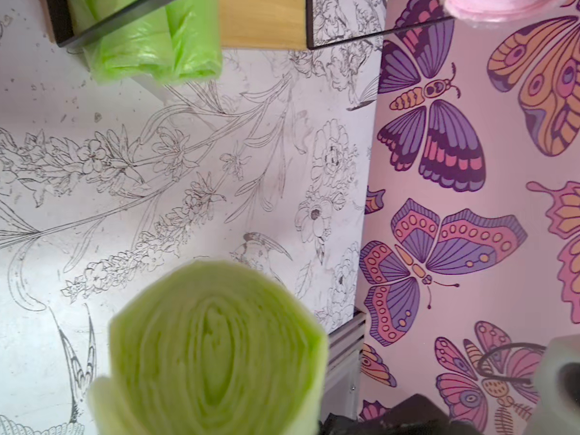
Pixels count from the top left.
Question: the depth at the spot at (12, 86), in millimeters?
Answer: The spot at (12, 86) appears at a camera distance of 163mm.

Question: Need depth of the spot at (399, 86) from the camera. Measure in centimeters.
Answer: In camera coordinates, the spot at (399, 86) has a depth of 62.8cm.

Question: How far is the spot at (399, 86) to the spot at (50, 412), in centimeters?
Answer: The actual distance between the spot at (399, 86) and the spot at (50, 412) is close to 65.6cm.

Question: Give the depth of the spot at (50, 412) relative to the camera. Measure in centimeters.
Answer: The estimated depth of the spot at (50, 412) from the camera is 20.8cm.

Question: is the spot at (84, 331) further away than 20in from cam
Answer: No

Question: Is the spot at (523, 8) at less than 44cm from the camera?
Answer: Yes

